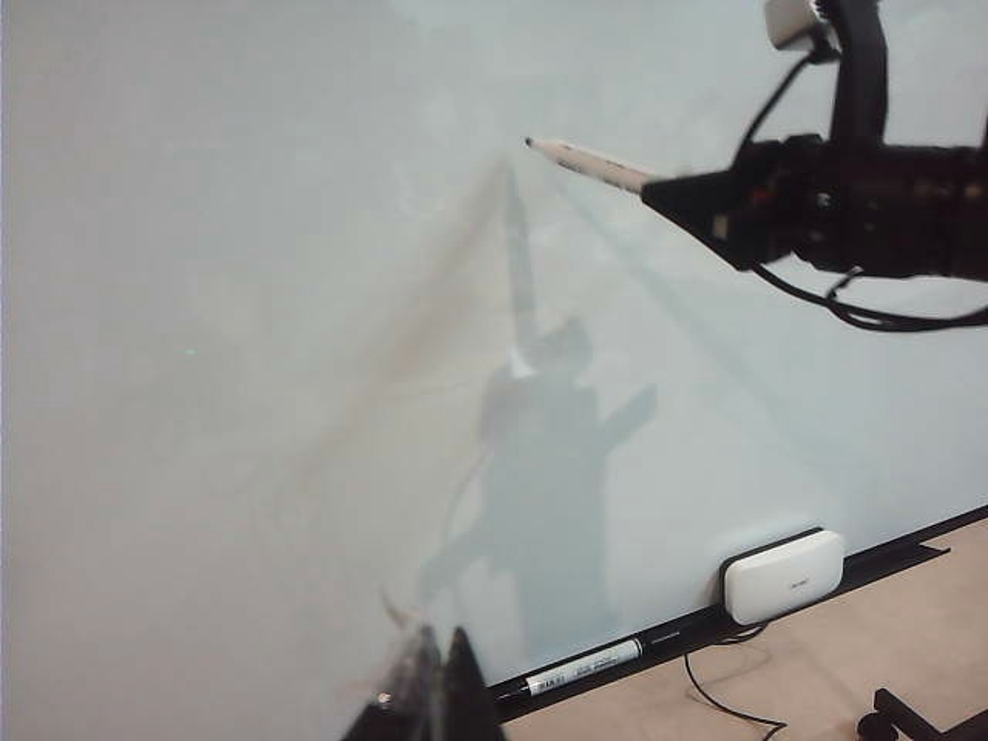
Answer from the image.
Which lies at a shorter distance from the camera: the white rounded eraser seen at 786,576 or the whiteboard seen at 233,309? It's the whiteboard.
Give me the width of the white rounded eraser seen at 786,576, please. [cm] 6.3 centimetres, roughly.
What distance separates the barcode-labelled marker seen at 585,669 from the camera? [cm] Roughly 60.4 centimetres from the viewpoint.
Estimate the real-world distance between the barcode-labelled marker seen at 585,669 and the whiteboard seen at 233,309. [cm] My estimate is 41.3 centimetres.
